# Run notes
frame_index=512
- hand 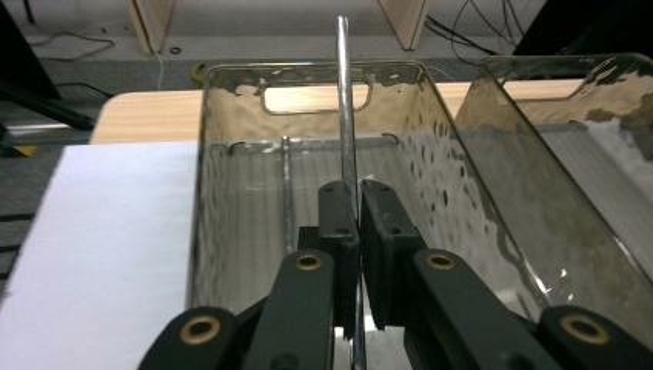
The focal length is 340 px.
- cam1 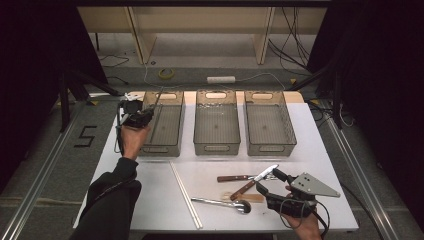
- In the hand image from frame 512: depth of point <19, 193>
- 99.5 cm.
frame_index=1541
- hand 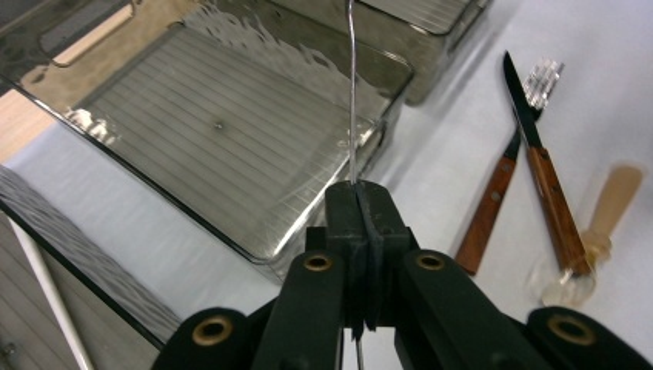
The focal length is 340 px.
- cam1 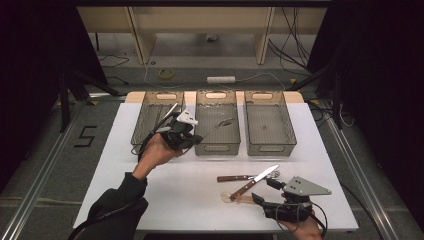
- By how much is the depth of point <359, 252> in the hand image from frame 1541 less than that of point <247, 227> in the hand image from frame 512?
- 15.8 cm.
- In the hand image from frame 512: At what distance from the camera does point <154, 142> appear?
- 28.2 cm.
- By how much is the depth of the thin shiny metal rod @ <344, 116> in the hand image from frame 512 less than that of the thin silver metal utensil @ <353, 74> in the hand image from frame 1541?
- 10.9 cm.
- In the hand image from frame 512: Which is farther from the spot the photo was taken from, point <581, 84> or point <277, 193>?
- Point <581, 84>.
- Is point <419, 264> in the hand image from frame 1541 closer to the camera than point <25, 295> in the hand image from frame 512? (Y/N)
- Y.
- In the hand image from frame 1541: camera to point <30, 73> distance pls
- 25.7 cm.
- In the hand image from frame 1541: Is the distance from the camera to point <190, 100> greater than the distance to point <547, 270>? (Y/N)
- Y.
